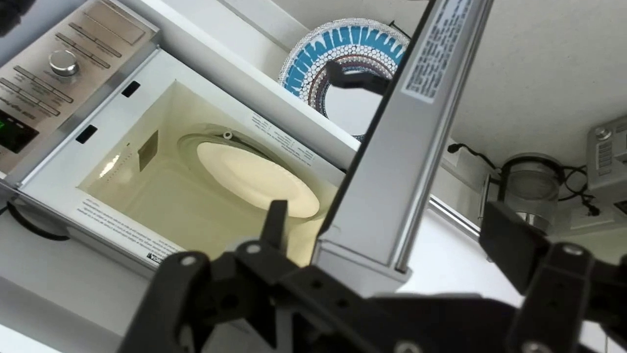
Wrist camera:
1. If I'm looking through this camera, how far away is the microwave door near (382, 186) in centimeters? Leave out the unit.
14.6
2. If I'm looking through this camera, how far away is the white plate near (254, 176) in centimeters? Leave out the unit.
62.9
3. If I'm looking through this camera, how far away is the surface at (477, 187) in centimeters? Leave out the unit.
115.8
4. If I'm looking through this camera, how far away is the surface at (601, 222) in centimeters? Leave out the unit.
107.2
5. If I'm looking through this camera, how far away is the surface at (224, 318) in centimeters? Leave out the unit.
11.4
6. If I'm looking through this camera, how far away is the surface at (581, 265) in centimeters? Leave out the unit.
11.0
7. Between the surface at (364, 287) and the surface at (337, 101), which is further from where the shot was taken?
surface at (337, 101)
